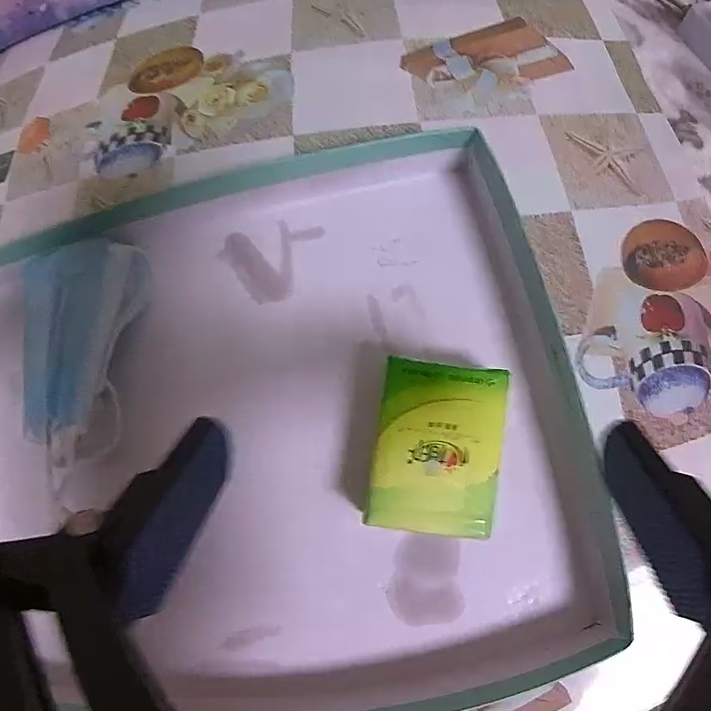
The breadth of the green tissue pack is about 1.8 in.
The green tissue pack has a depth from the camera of 6.6 in.
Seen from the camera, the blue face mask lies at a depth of 7.0 in.
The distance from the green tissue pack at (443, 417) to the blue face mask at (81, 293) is 6.5 in.
